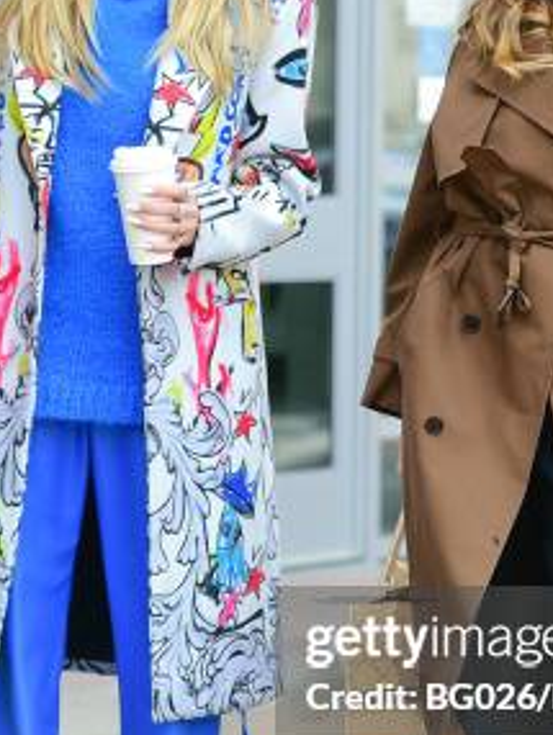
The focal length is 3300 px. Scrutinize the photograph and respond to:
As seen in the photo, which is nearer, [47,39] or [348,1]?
[47,39]

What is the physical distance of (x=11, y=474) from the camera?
4.97m

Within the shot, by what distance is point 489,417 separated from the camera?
481 cm

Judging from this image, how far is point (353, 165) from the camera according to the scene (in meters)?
11.1

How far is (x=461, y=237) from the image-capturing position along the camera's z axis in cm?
491

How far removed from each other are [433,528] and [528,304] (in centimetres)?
35

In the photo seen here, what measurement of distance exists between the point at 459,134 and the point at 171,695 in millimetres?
953

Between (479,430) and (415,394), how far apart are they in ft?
0.39

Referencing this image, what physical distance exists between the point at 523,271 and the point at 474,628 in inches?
20.7

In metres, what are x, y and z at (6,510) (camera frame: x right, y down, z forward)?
(-0.41, 0.21, 4.98)

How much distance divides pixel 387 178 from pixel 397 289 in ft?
20.3

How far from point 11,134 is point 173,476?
57cm

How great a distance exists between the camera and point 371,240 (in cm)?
1110

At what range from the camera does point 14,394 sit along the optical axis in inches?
196

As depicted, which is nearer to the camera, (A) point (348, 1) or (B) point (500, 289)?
(B) point (500, 289)

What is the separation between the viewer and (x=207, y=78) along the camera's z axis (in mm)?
4988

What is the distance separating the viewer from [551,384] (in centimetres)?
477

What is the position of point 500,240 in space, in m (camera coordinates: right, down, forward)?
(0.33, -0.19, 4.84)

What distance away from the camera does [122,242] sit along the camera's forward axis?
16.4ft

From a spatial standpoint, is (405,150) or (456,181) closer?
(456,181)

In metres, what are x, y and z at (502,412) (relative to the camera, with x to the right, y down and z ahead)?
(0.33, 0.07, 4.80)
